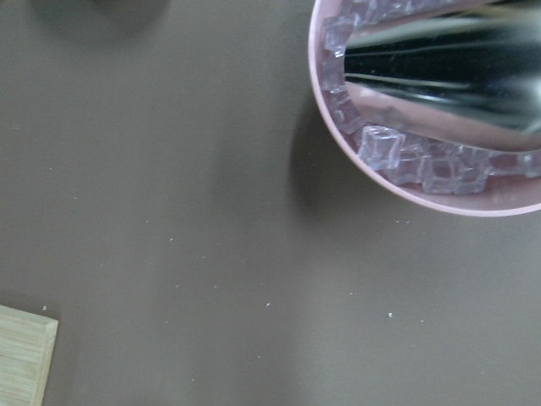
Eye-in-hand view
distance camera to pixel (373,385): 31 cm.
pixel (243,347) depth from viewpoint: 32 cm.
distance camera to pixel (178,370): 33 cm.
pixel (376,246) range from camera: 32 cm.
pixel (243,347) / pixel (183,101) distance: 21 cm.
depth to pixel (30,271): 34 cm.
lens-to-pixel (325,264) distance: 32 cm.
